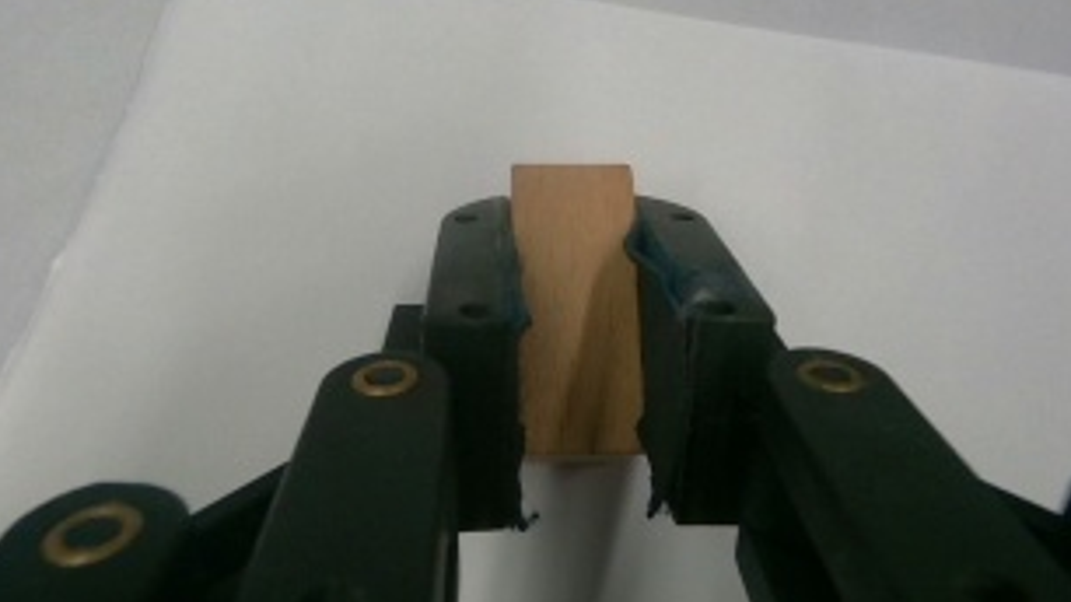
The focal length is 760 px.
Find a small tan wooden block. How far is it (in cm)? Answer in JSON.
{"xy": [572, 201], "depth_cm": 10.1}
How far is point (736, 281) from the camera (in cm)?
8.6
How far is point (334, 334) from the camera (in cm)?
11.2
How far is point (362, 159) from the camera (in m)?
0.12
